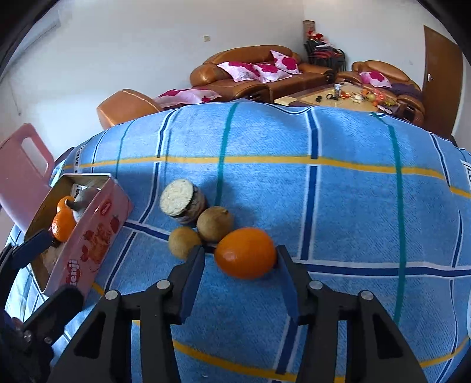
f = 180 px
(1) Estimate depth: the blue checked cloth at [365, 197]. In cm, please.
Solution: The depth is 11.3 centimeters.
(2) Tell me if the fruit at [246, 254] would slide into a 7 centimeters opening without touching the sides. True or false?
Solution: True.
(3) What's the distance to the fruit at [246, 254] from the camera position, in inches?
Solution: I'd say 4.1 inches.
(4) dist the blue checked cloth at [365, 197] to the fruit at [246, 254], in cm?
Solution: Looks like 9.9 centimeters.
